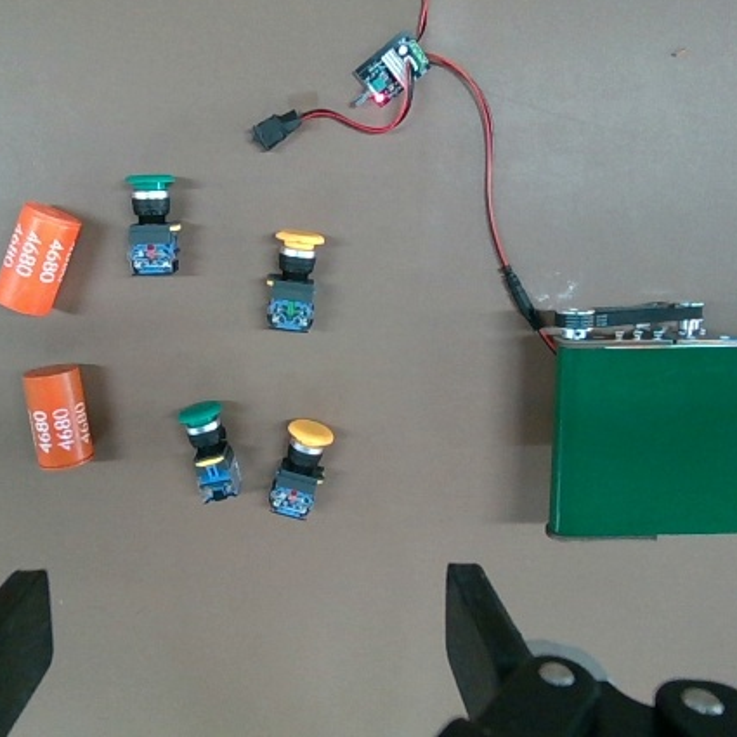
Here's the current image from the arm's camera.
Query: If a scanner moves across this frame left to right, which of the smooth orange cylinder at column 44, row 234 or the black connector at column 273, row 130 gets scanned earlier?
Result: the smooth orange cylinder
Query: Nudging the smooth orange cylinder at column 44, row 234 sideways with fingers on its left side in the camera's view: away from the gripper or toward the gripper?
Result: toward the gripper
